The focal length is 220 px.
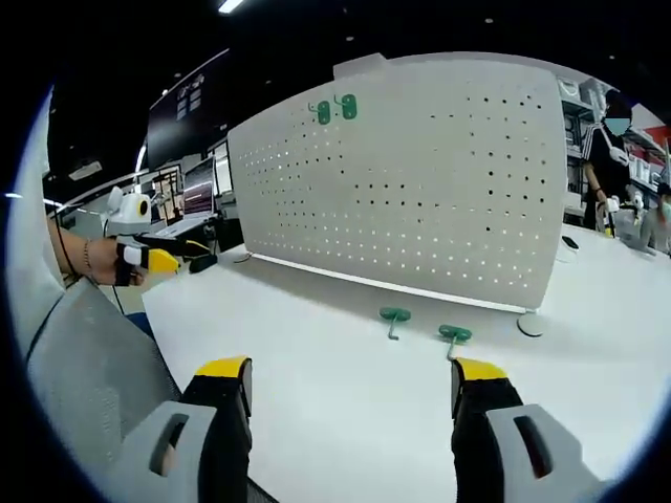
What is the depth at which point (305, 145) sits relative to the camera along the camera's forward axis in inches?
14.55

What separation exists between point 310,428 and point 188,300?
40.6 cm

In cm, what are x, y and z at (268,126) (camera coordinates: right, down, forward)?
(-17.1, -28.5, 39.7)

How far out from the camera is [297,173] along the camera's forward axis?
405 millimetres

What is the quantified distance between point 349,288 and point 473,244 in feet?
0.754

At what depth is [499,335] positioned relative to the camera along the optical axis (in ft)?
0.789

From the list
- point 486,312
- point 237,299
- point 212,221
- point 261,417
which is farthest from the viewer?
point 212,221

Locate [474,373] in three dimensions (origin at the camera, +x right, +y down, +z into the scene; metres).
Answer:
(0.056, 0.051, 0.077)

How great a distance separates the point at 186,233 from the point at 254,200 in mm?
366

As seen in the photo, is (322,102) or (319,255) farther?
(319,255)

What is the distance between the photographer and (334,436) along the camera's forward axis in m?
0.156

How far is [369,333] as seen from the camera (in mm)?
292

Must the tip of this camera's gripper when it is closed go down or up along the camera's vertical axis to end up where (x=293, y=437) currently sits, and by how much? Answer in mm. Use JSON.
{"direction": "down", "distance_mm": 114}

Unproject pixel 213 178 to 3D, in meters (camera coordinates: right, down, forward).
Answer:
(-0.525, -0.309, 0.710)

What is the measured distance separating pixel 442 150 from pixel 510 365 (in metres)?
0.291

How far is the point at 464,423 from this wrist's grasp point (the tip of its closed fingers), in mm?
80

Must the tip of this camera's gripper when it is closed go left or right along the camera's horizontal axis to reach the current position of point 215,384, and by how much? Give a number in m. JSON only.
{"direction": "left", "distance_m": 0.065}

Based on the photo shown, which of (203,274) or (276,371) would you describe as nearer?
(276,371)

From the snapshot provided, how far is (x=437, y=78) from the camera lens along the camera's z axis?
0.692 ft

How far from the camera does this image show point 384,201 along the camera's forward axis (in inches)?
13.22

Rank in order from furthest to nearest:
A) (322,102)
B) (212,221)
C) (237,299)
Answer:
(212,221) → (237,299) → (322,102)

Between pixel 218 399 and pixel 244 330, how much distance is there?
28.1 centimetres

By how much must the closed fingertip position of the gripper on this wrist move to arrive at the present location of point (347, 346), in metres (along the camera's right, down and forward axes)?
(-0.012, 0.059, 0.144)

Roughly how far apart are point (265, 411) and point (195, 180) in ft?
3.279

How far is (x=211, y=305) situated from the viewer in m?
0.379

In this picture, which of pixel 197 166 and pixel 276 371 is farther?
pixel 197 166

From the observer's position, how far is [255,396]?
0.197 metres
